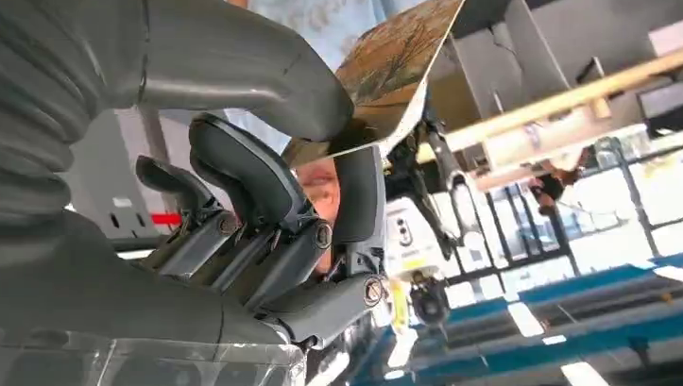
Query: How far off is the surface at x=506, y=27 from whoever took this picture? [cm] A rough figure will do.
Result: 270
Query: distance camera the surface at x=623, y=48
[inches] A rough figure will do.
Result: 95
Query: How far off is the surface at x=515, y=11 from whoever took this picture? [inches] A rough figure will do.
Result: 101
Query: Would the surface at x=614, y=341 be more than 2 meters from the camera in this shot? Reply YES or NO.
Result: YES.
